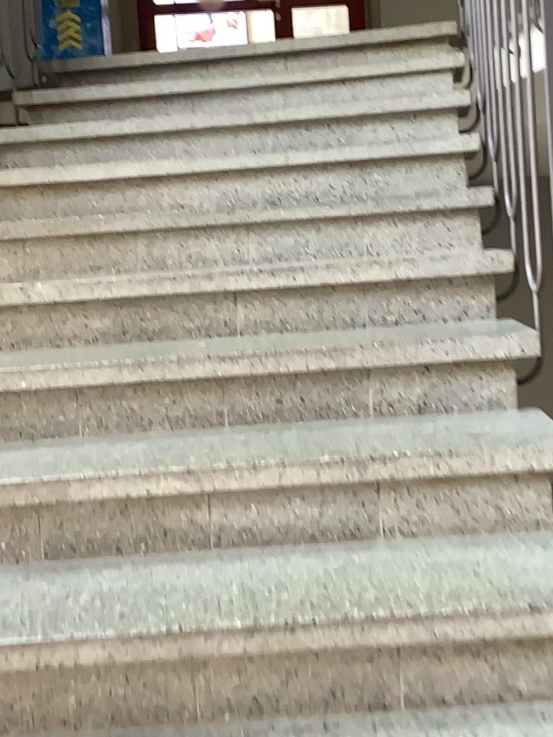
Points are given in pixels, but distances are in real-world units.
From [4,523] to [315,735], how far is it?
709 millimetres

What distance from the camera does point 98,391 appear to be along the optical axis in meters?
2.14

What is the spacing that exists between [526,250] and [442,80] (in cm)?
140

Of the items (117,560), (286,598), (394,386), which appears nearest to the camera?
(286,598)

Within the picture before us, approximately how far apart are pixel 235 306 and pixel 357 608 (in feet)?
3.29

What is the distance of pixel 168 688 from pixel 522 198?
123cm

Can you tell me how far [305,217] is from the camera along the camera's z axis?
8.75 ft

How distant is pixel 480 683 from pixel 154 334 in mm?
1109

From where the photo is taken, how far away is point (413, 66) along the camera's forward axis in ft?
11.1

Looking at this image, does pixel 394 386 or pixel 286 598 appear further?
pixel 394 386

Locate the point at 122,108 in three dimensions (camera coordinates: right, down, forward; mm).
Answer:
(-543, -912, 3475)

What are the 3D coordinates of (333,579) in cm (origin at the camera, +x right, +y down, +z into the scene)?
(9, 33, 162)

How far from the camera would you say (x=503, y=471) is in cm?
175

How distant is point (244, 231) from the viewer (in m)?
2.66

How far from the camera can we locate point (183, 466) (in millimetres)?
1841

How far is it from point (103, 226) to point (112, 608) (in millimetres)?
1384

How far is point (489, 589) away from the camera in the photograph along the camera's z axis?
5.05 ft

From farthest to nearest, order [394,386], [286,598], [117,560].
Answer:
[394,386] > [117,560] > [286,598]

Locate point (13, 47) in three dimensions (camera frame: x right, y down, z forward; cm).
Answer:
(-106, -129, 397)

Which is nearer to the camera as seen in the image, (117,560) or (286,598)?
(286,598)

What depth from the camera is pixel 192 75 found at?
3.58 meters

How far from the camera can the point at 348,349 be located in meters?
2.21
